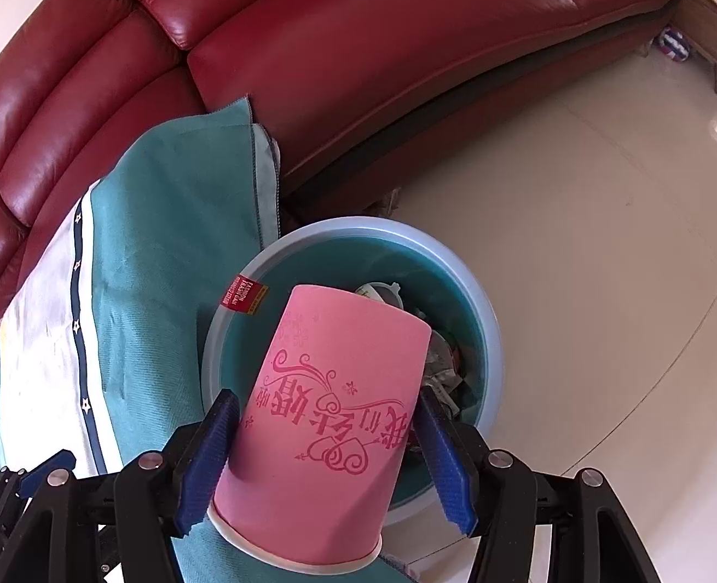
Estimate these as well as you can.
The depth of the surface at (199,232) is 35 cm.
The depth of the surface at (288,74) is 40 cm.
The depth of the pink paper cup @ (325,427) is 9 cm.
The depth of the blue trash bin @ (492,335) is 20 cm.
